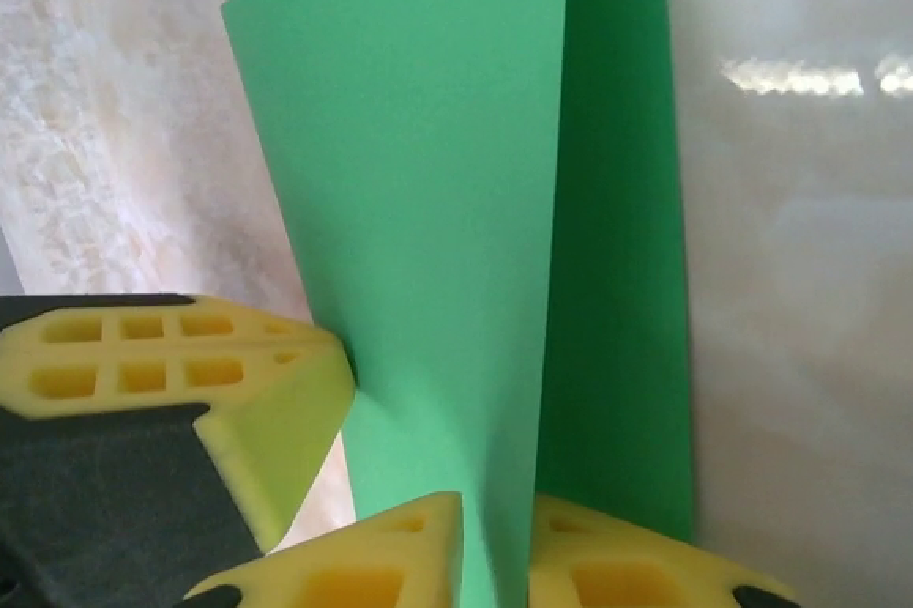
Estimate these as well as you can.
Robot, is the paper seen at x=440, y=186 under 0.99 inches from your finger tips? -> no
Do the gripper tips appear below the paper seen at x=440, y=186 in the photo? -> yes
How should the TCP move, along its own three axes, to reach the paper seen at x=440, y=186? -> left: 0.3 inches, up: 1.9 inches, forward: 0.6 inches
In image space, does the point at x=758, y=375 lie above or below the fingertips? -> above
